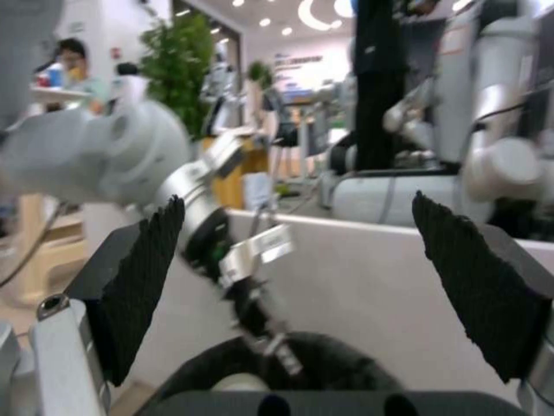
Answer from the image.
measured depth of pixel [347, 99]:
242 cm
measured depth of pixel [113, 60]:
349 cm
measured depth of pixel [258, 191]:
238 cm
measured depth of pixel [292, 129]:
324 cm
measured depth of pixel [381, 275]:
49 cm
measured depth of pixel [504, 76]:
71 cm
